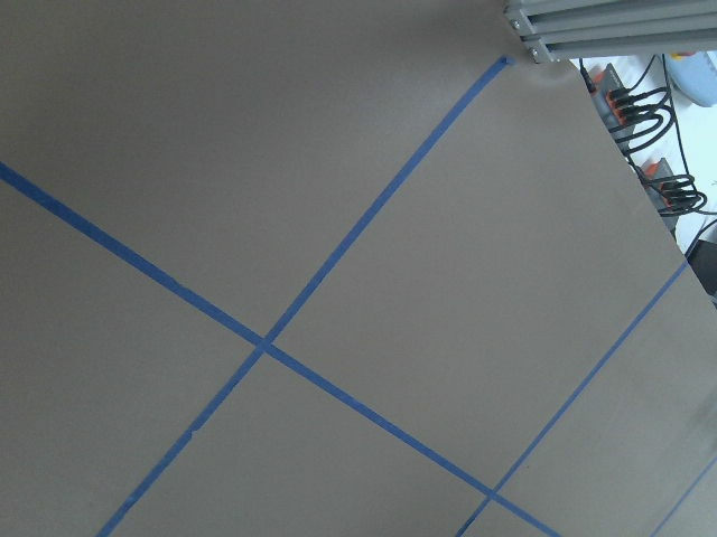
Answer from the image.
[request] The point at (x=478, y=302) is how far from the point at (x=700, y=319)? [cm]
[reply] 39.5 cm
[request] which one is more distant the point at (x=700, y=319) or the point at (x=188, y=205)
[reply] the point at (x=700, y=319)
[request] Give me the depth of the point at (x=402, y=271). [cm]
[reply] 51.5 cm
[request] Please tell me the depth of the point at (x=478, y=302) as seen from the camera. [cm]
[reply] 56.6 cm
